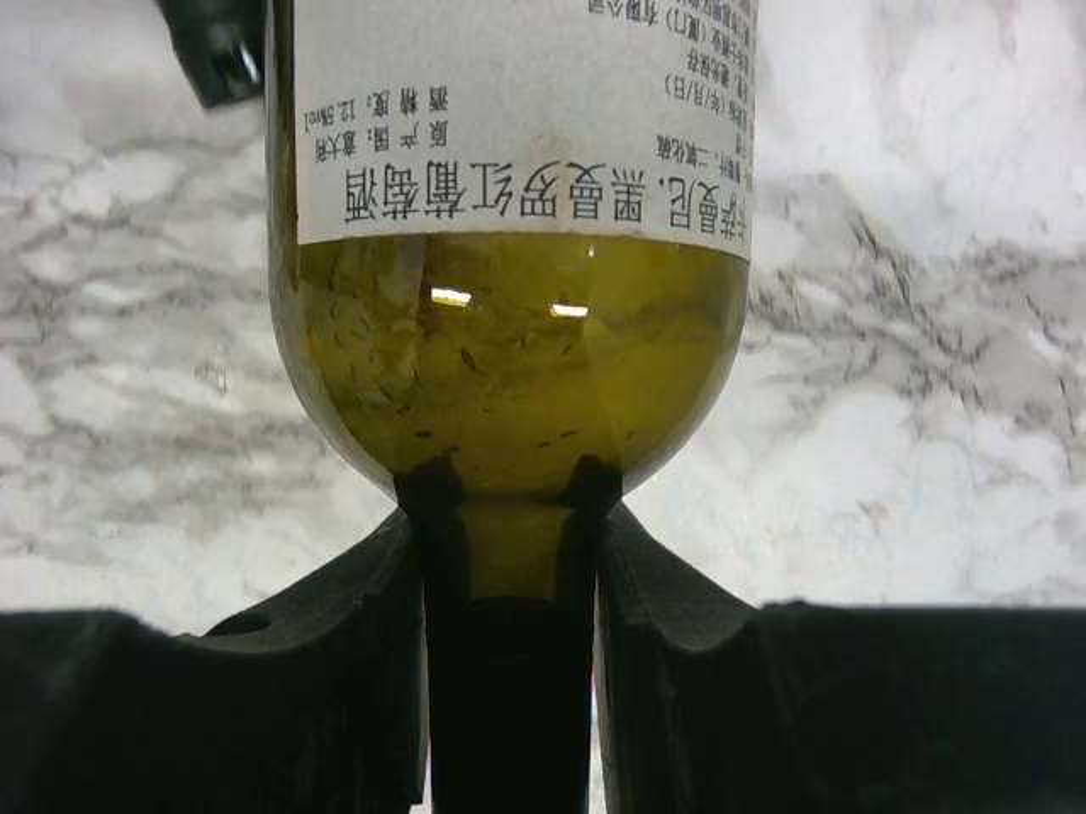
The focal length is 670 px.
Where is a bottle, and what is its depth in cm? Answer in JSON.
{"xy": [511, 182], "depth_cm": 8.9}
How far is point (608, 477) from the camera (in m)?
0.11
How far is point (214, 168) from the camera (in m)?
0.19
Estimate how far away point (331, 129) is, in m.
0.09
